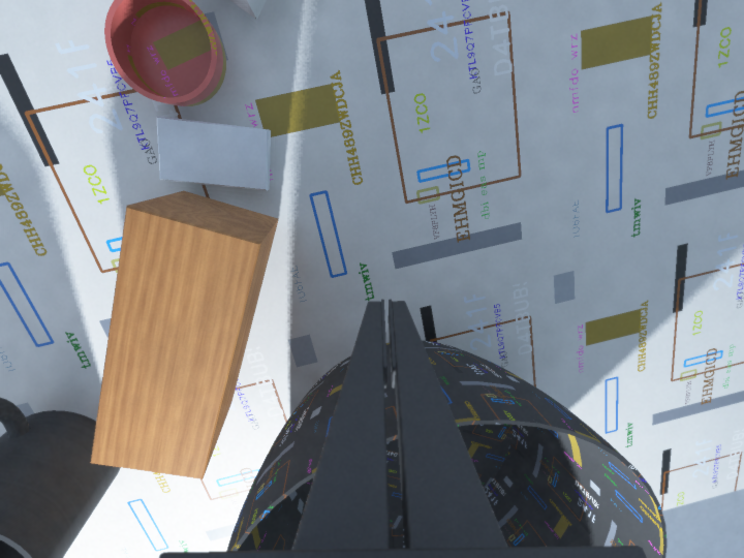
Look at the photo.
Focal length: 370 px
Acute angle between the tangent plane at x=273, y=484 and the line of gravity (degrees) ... 3 deg
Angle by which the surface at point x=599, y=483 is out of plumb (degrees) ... 9 deg
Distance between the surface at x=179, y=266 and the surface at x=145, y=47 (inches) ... 4.6 inches
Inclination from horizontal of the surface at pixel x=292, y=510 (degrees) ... 72 deg
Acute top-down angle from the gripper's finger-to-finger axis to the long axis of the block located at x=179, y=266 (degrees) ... 71 deg
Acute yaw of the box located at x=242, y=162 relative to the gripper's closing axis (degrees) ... 7 deg
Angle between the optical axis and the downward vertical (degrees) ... 20 deg
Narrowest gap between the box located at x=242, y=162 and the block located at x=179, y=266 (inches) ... 0.2 inches
